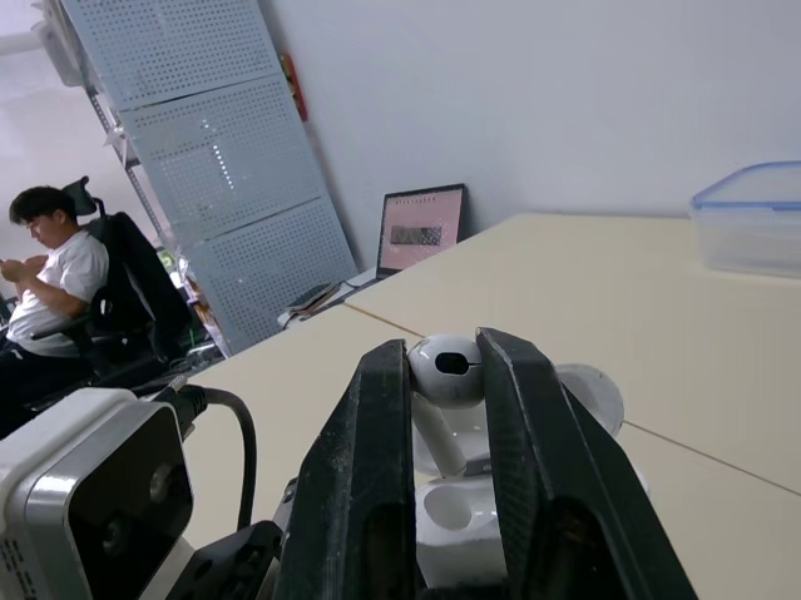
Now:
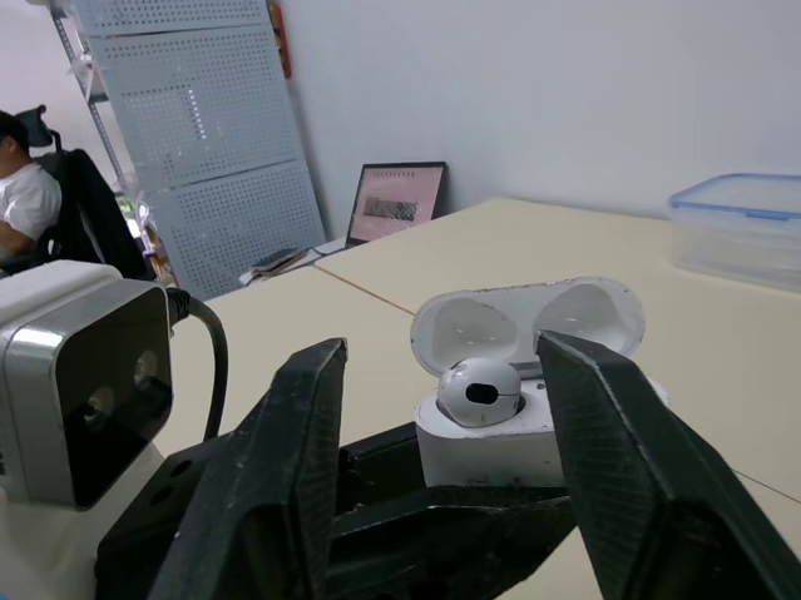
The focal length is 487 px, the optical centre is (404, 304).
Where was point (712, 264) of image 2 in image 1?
[745, 262]
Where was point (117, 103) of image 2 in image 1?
[149, 168]
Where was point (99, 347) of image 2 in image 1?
[122, 469]
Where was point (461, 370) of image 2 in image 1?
moved
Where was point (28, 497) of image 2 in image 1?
out of view
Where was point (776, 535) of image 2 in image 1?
on the gripper
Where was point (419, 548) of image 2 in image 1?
out of view
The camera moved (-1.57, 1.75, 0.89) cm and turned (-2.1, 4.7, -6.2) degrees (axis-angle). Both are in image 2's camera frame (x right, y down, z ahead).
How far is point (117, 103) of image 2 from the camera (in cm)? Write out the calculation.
Match in image 1: (149, 168)
Lens distortion: small
Corrected for the turn = (149, 168) rotated by (2.1, -4.7, 6.2) degrees = (111, 111)
Parallax in y = 111 - 103 = 8 px, too small to triangulate
Estimated depth ≈ 113.7 cm
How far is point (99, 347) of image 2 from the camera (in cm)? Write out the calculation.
Match in image 1: (122, 469)
Lens distortion: small
Corrected for the turn = (122, 469) rotated by (2.1, -4.7, 6.2) degrees = (53, 423)
Parallax in y = 423 - 347 = 76 px
Pixels from centre = 423 - 304 = 119 px
Depth = (focal length × move down - pixels from centre × move ahead) / parallax = (487 × 1.75 - 119 × 0.89) / 76 = (852.25 - 105.91) / 76 = 746.34 / 76 = 9.8 cm
